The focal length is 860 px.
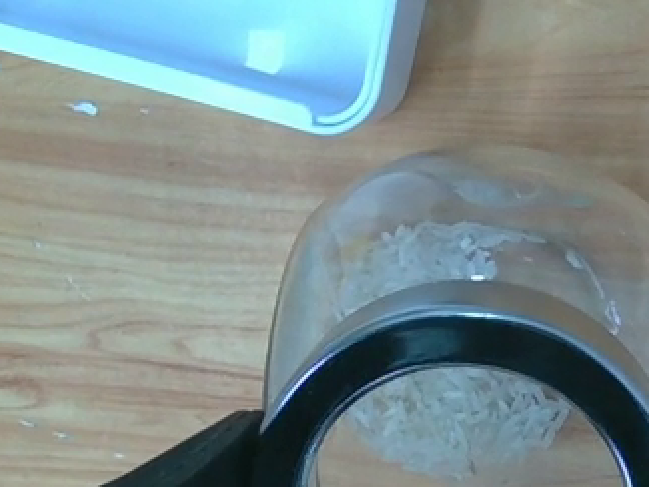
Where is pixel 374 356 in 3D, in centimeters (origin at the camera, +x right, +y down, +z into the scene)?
(0.7, 1.6, 12.2)

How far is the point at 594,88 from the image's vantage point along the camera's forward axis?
21.1cm

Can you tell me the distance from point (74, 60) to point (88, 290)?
0.08m

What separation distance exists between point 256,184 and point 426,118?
0.05m

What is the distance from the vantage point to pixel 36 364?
26.2 centimetres

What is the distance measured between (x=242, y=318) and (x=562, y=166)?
96 mm

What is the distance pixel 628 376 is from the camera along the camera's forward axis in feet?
0.37

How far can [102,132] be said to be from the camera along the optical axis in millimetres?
244

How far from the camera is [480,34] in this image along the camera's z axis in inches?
8.47

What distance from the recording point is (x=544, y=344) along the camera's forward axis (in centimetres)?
11.5

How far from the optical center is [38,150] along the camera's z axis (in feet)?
0.82

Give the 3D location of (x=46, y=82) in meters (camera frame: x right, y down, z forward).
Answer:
(-0.069, -0.041, 0.245)

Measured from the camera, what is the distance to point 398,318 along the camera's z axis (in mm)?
121

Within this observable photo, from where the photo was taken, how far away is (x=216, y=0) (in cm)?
22.7

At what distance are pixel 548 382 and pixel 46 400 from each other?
185 millimetres

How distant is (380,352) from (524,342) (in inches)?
0.80

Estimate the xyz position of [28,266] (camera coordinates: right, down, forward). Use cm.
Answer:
(-7.9, 0.7, 25.7)

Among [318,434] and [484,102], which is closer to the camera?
[318,434]
